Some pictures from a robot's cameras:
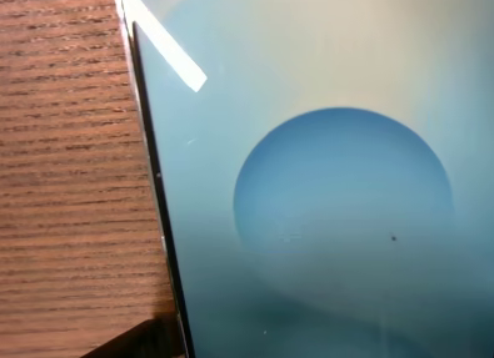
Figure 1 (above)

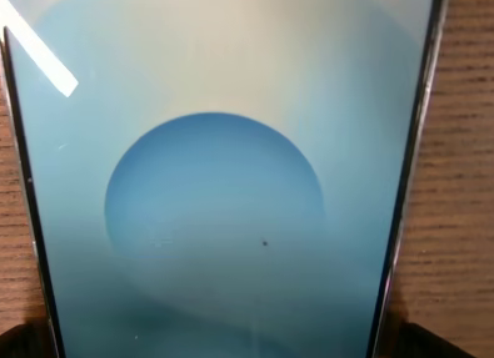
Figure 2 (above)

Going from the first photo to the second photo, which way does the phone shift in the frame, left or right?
left
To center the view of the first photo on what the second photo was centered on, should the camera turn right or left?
right
